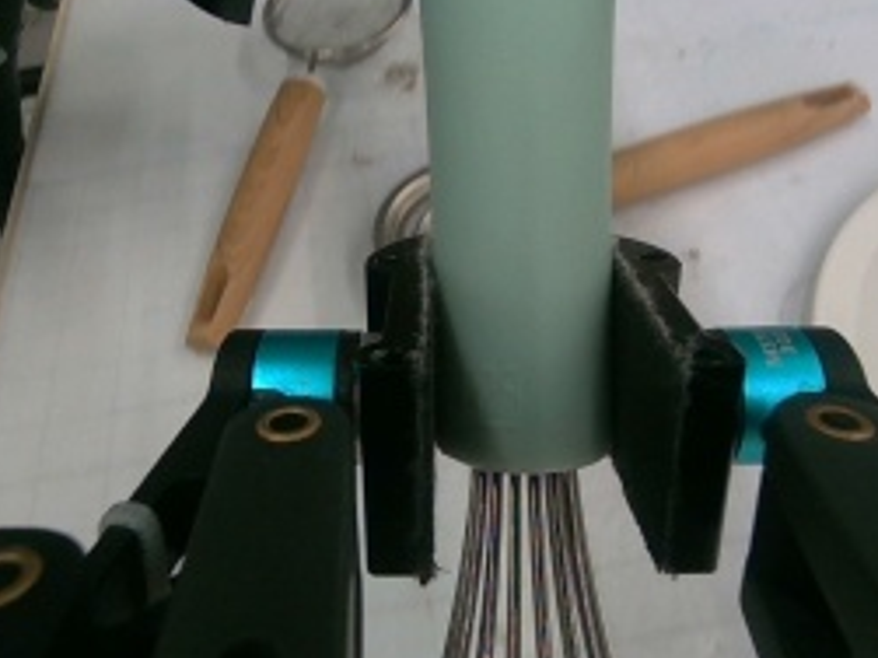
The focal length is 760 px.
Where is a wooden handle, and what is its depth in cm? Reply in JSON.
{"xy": [260, 211], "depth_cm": 27.9}
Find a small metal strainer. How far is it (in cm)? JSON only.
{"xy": [344, 1], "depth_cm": 38.8}
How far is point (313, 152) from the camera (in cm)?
32.3
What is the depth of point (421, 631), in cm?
20.6
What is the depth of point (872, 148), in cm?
29.5
